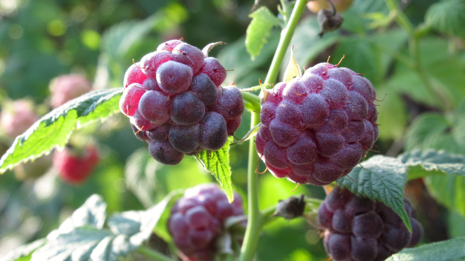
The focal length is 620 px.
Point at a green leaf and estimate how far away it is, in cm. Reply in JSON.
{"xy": [97, 237], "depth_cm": 11.6}
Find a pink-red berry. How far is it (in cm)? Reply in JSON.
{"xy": [317, 124], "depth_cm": 8.5}
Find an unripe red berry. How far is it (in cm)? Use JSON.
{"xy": [75, 164], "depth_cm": 20.0}
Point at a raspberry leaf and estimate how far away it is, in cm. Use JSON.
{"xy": [380, 183], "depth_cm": 9.6}
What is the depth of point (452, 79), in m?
0.18
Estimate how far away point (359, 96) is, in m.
0.09
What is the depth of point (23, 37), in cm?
25.1
